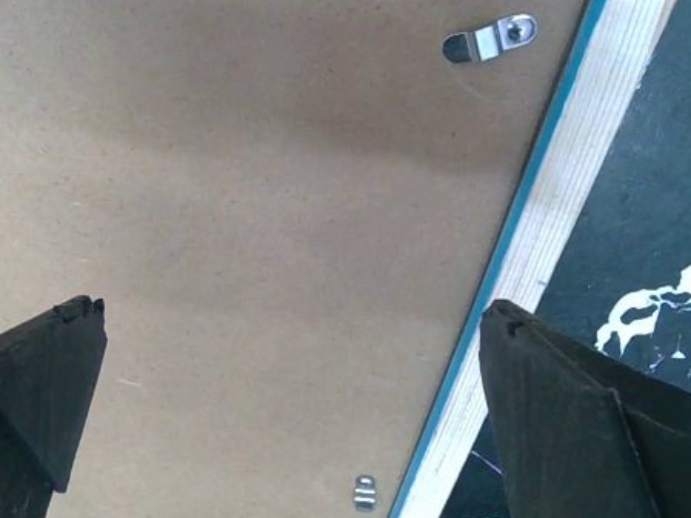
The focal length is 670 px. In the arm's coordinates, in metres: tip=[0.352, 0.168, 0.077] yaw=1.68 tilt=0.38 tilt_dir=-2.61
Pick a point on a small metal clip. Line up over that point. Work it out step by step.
Small metal clip: at (467, 46)
Going straight down, the gripper lands at: (325, 190)
Gap right in the image ≈ 0.036 m
Gap up in the image ≈ 0.046 m
Image right, in the arm's axes = (cos(yaw), sin(yaw)) = (cos(1.68), sin(1.68)) = (-0.109, 0.994)
Image up, in the arm's axes = (-sin(yaw), cos(yaw)) = (-0.994, -0.109)
Move = gap right × image right + gap up × image up = 0.036 × (-0.109, 0.994) + 0.046 × (-0.994, -0.109) = (-0.050, 0.031) m
New position = tip + move = (0.352, 0.168) + (-0.050, 0.031) = (0.302, 0.199) m
Distance to move = √((-0.050)² + 0.031²) = 0.059 m
Lined up before moving (within 0.02 m)? 0.059 ≥ 0.02, so no
